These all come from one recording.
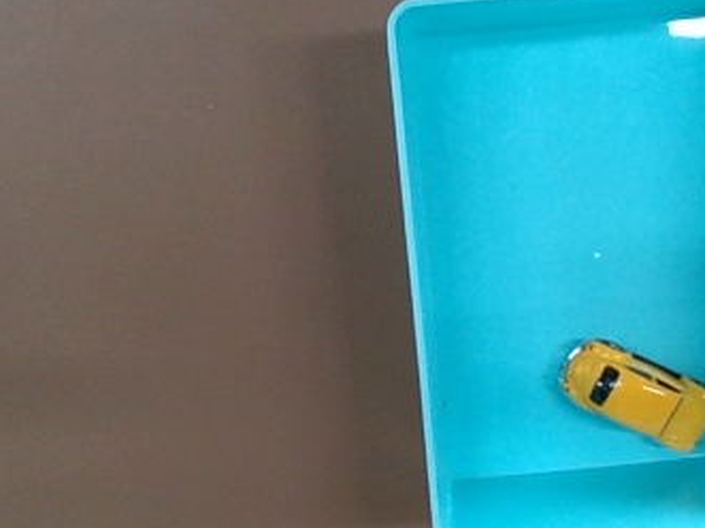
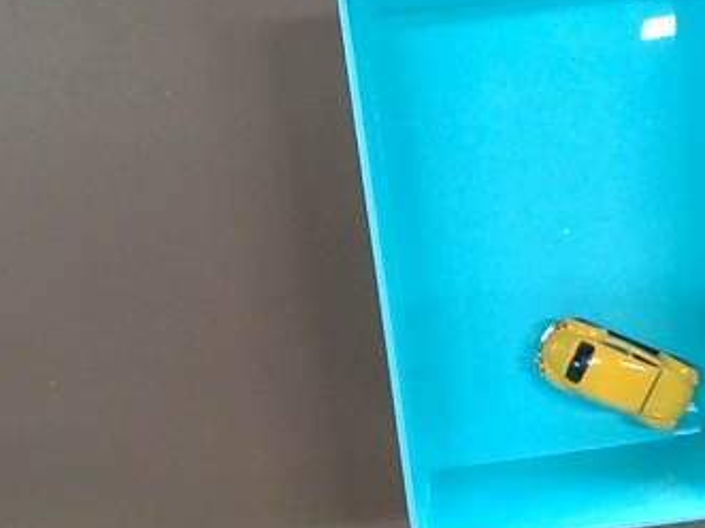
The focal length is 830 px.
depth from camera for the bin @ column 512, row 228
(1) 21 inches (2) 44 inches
1
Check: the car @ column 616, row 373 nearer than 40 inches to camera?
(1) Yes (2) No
1
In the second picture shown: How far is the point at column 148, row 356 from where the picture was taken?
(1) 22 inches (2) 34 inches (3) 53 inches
1
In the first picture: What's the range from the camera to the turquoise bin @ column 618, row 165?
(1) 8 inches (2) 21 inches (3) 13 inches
2
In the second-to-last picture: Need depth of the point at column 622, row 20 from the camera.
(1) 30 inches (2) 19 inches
2
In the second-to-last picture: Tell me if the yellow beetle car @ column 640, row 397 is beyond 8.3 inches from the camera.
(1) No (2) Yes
2
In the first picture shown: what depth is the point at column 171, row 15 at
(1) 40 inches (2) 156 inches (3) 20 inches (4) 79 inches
3
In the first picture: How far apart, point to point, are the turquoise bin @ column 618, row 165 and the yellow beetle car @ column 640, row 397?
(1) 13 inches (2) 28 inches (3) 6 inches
3
